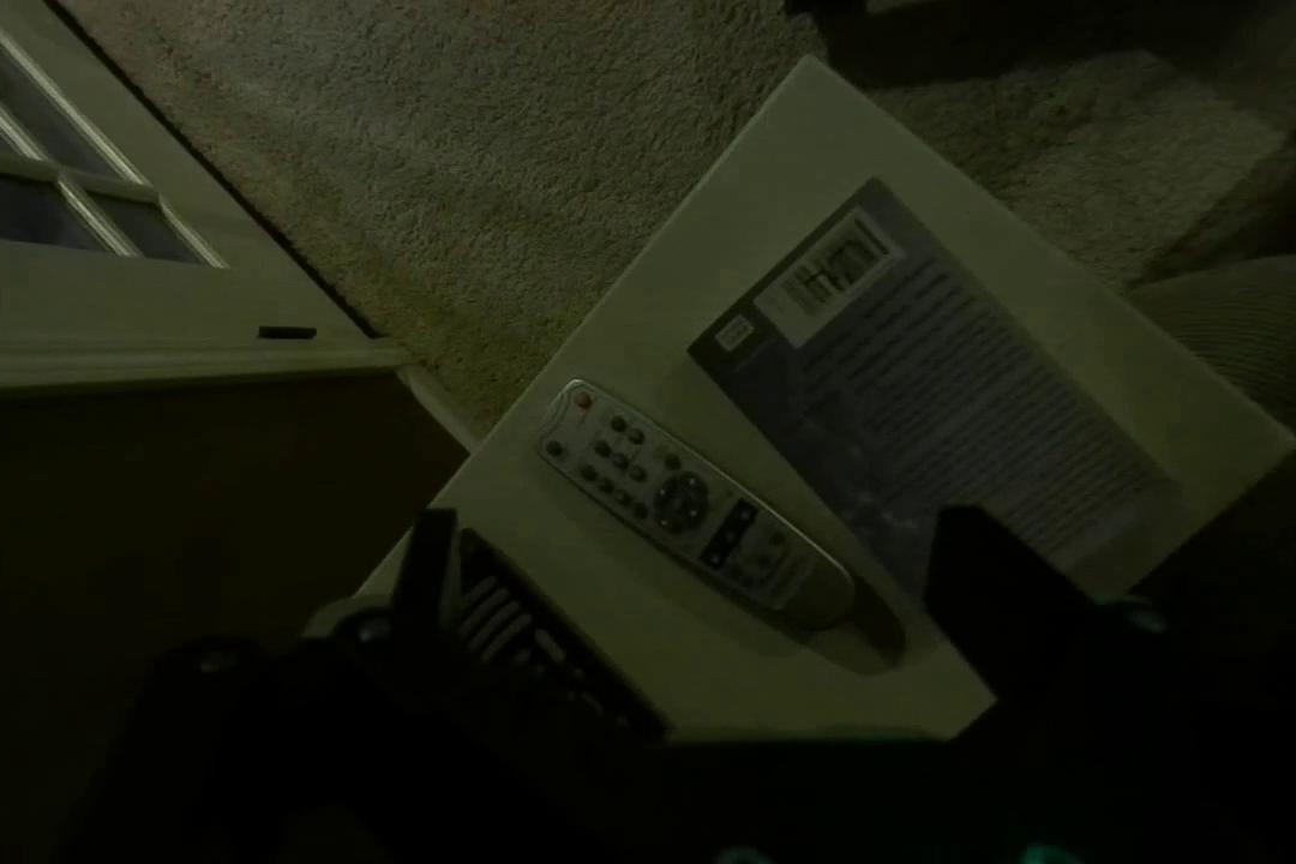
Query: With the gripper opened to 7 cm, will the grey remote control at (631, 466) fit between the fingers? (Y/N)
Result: Y
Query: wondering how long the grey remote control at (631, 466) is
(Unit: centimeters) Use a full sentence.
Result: Based on the photo, the length of the grey remote control at (631, 466) is estimated at 16.1 cm.
